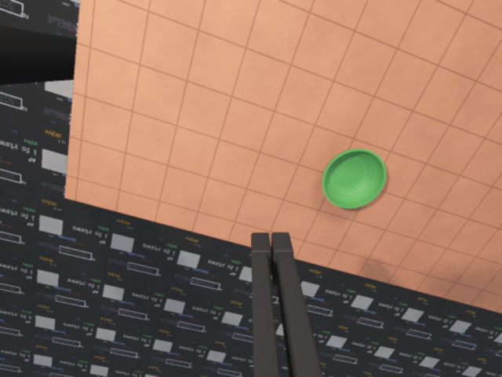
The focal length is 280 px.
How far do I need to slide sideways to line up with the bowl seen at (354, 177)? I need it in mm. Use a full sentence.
With respect to the gripper tips, the lateral displacement of the bowl is 144 mm to the right.

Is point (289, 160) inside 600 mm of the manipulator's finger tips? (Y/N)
Y.

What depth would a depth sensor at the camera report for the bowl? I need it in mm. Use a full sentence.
From where the picture was taken, the bowl is about 405 mm away.

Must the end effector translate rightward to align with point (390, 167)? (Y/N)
Y.

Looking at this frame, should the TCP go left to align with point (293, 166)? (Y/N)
N.

